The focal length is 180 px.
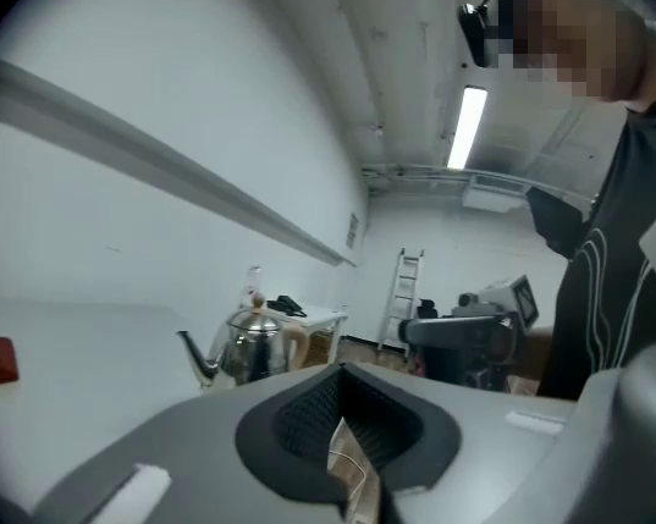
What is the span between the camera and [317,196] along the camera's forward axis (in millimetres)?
1887

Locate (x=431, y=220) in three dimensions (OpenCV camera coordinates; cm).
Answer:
(201.0, -84.8, 325.6)

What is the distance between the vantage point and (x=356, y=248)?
3300 mm

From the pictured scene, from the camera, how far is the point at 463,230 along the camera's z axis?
298.8 centimetres

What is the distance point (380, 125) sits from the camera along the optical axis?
190.8cm

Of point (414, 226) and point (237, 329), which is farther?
point (414, 226)

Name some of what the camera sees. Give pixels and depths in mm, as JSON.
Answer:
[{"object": "kettle", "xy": [247, 342], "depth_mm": 248}]

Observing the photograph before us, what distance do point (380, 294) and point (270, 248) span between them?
8.062 ft

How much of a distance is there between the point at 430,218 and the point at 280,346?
3.788 meters

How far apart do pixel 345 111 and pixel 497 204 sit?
9.512 feet

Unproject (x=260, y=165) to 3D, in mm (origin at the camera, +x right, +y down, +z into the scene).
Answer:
(-461, -658, 1171)

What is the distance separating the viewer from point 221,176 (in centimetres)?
92.5

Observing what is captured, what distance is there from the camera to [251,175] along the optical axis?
111.4 cm

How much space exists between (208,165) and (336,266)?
231.9 cm

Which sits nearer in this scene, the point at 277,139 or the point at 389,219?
the point at 277,139

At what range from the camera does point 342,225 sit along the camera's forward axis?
262.5 centimetres

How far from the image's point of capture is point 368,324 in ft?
11.090

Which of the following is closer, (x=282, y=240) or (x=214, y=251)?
(x=214, y=251)
